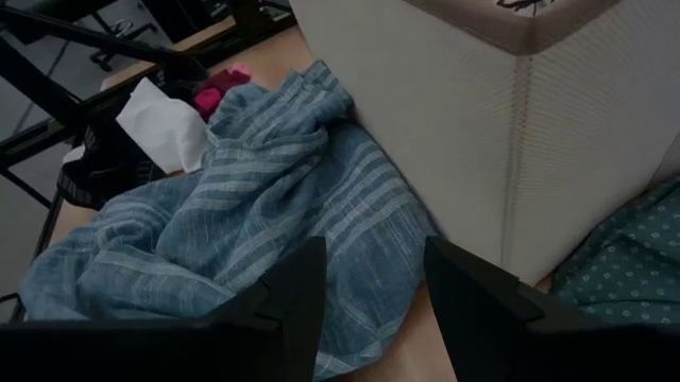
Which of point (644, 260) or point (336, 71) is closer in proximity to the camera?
point (644, 260)

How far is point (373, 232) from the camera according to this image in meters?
0.242

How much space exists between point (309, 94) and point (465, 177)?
199 mm

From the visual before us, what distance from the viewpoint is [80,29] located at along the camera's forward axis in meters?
0.543

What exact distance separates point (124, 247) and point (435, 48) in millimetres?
239

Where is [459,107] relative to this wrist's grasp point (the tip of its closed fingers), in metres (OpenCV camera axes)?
(0.032, -0.050, 0.019)

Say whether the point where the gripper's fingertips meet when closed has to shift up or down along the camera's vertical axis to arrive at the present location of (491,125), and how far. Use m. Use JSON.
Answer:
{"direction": "up", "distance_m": 0.041}

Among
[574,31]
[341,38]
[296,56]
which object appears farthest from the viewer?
[296,56]

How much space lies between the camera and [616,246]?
201mm

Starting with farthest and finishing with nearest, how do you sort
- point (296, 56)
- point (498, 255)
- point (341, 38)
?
point (296, 56) → point (341, 38) → point (498, 255)

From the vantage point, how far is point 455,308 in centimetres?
8.4

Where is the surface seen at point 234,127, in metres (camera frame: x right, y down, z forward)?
(-0.101, -0.060, 0.317)

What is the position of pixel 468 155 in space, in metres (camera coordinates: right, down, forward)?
(0.052, -0.016, 0.144)

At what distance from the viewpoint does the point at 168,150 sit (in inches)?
17.31

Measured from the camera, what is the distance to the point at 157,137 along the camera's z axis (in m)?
0.438

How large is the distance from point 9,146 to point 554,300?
0.911m

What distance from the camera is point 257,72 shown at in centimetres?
55.2

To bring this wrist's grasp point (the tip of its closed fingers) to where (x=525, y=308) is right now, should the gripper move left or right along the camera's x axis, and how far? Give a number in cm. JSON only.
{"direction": "right", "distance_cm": 2.3}

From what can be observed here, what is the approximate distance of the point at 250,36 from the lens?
0.607 meters

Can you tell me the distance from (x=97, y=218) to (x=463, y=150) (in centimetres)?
33.6

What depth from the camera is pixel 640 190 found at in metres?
0.224

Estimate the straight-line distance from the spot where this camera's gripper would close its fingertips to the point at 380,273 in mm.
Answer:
131

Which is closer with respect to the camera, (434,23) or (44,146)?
(434,23)

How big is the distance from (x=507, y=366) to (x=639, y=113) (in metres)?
0.141

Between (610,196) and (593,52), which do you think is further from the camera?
(610,196)

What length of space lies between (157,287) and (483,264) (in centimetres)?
20.8

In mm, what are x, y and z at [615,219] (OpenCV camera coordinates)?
(168, 16, 212)
